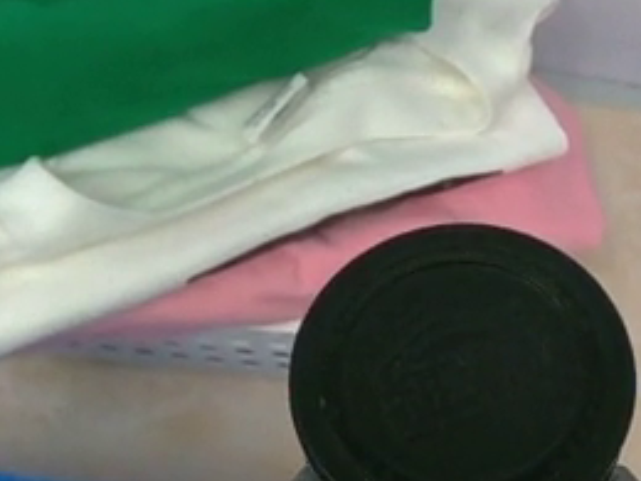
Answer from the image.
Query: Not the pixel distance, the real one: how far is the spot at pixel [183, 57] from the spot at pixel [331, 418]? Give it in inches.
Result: 10.6 in.
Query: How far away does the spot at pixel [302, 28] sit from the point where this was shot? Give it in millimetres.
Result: 364 mm.
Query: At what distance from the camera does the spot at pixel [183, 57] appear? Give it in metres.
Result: 0.364 m.
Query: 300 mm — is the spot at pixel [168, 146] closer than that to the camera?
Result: Nope.
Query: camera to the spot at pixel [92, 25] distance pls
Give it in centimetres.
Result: 35.1 cm.
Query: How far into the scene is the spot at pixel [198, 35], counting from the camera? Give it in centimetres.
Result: 35.8 cm.
